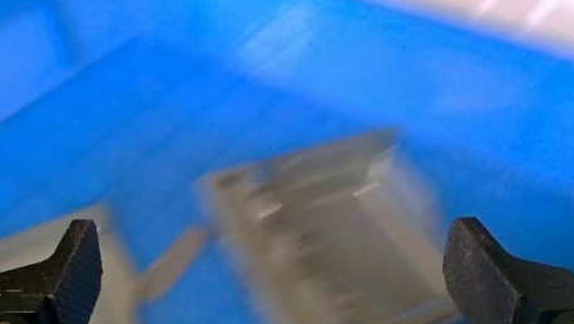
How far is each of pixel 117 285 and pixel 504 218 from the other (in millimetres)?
212

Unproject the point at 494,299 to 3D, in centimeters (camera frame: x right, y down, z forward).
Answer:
(4.9, 3.3, 13.4)

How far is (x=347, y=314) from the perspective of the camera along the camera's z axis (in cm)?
25.7

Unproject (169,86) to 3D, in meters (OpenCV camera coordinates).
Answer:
(-0.086, -0.055, 0.396)

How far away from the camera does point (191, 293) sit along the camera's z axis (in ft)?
0.889

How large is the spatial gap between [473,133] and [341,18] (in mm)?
107

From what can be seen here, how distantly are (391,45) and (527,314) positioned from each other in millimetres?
245

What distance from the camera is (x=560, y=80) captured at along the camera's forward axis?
0.301 meters

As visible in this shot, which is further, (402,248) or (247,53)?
(247,53)

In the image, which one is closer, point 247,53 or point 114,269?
point 114,269

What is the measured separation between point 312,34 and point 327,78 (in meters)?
0.031

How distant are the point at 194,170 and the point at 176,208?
0.105 ft

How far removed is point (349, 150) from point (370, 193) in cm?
3.4

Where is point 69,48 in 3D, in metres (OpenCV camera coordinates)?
(-0.162, -0.085, 0.398)

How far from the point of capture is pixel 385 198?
1.025 feet

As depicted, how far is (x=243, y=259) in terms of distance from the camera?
28.1 centimetres

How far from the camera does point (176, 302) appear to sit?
0.267 metres

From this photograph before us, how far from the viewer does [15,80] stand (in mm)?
369

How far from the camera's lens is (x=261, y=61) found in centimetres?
40.2

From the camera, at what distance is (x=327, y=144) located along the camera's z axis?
0.342 meters
